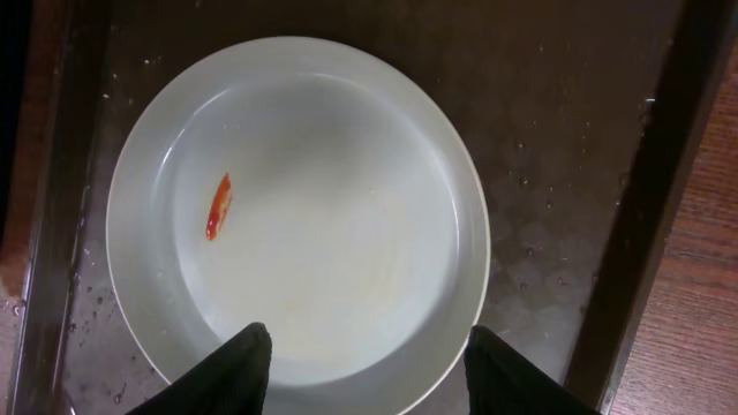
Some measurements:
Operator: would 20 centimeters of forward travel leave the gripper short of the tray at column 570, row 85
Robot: no
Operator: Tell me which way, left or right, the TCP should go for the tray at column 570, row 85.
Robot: right
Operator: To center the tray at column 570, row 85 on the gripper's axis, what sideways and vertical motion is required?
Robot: 9.2 centimeters right, then 5.1 centimeters up
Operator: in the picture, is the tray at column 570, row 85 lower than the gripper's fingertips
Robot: no
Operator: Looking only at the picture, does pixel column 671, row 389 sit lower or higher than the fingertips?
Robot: lower
